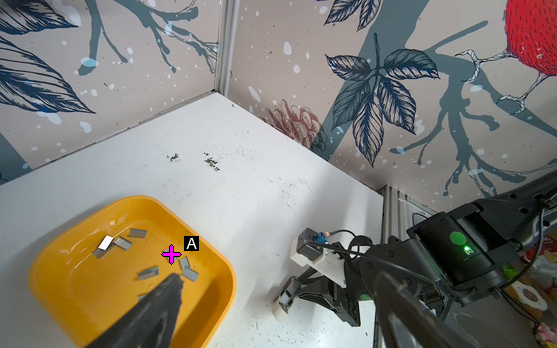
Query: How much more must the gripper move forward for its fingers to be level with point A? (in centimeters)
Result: 19.1 cm
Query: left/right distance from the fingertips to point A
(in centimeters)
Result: left by 18.8 cm
